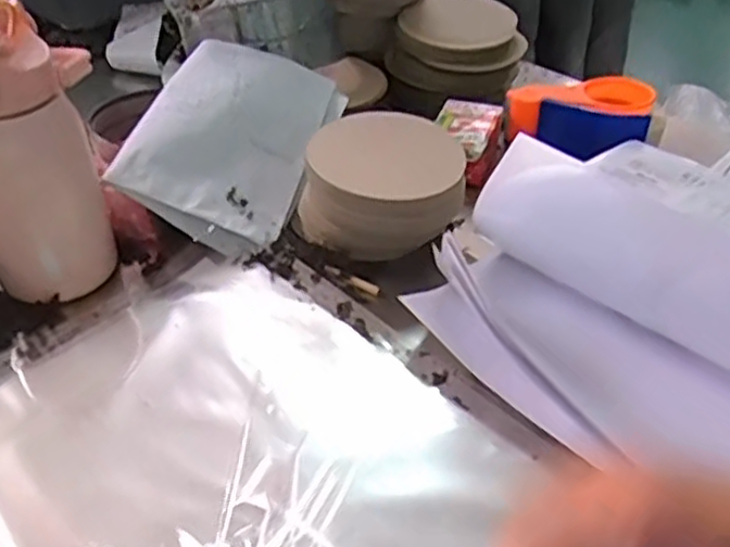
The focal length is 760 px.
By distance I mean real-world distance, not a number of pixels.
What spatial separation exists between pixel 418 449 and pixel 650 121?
0.452 meters

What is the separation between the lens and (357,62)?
0.883m

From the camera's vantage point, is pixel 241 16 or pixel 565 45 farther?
pixel 565 45

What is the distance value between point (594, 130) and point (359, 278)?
0.317 metres

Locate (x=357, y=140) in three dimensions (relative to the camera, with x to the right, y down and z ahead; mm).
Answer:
(-6, -119, 680)

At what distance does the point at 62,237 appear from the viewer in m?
0.605

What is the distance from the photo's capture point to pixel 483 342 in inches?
21.56

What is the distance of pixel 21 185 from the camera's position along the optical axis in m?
0.568

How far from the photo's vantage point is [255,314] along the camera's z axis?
0.619 metres

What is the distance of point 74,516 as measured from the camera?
1.586 ft

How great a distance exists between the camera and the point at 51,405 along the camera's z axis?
0.549 m

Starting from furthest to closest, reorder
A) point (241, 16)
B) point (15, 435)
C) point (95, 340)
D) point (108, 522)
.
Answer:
point (241, 16)
point (95, 340)
point (15, 435)
point (108, 522)

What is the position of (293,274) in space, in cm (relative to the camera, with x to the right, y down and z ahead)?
(-6.2, 0.0, 66.2)

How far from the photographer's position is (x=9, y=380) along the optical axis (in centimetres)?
56.4

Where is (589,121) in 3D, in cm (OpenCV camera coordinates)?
(23.4, -15.9, 79.3)

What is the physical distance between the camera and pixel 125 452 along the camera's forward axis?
52.4 centimetres

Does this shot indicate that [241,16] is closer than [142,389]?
No

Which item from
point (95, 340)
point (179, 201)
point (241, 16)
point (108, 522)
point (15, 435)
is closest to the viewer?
point (108, 522)

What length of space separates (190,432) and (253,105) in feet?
1.145

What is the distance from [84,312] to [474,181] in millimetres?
390

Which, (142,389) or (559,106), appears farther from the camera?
(559,106)

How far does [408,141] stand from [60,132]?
296 mm

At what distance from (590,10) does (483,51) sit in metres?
0.951
